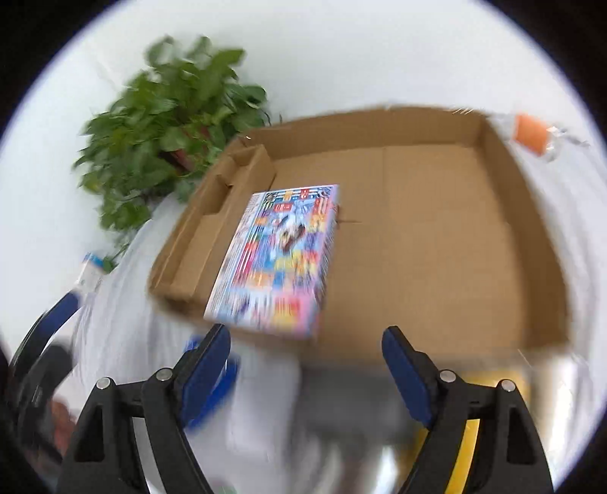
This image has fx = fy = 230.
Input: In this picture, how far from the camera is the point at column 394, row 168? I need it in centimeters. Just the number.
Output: 30
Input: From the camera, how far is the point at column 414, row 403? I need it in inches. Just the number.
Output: 3
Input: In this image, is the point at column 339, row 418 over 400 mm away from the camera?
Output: no
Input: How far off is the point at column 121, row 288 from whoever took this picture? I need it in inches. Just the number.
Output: 16
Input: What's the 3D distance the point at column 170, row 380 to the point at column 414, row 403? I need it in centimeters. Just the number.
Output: 9
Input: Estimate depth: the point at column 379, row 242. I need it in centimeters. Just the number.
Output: 25
